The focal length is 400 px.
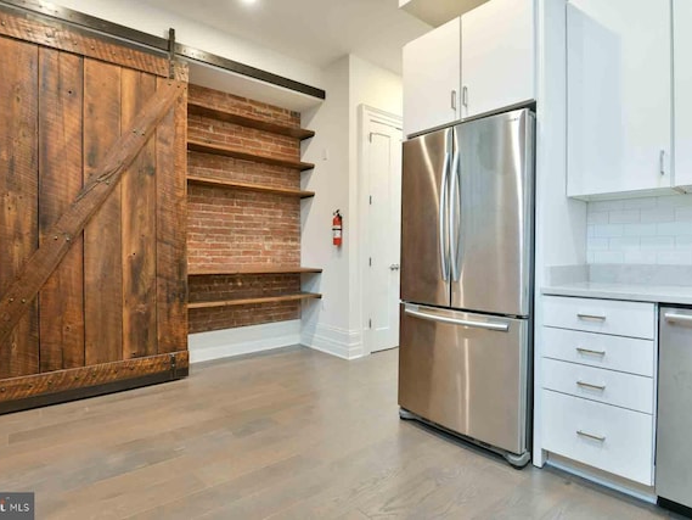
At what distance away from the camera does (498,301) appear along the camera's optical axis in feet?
7.03

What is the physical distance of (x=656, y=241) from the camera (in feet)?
7.41

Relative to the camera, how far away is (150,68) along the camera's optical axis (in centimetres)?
326

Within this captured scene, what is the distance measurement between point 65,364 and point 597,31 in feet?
13.2

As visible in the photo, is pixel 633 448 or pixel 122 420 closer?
pixel 633 448

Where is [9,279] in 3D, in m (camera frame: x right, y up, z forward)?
(-2.31, -0.13, 2.69)

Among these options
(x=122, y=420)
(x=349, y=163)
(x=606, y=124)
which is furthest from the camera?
(x=349, y=163)

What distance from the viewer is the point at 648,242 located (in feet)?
7.49

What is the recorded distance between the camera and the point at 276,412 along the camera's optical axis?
109 inches

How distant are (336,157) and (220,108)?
1.28 metres

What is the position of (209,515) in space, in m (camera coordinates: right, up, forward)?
(-0.58, -1.08, 1.69)

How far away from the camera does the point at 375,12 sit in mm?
3428

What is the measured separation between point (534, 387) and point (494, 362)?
0.23 m

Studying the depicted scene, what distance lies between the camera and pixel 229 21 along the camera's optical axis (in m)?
3.57

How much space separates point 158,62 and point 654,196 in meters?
3.69

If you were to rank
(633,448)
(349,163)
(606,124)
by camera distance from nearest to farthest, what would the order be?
(633,448), (606,124), (349,163)

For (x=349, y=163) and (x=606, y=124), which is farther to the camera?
(x=349, y=163)

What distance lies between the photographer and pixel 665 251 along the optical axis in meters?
2.22

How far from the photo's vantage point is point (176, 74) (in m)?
3.41

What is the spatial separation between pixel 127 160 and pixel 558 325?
3.21 meters

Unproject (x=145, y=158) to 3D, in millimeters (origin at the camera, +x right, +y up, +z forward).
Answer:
(-1639, 824, 3230)

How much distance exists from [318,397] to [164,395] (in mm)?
1193
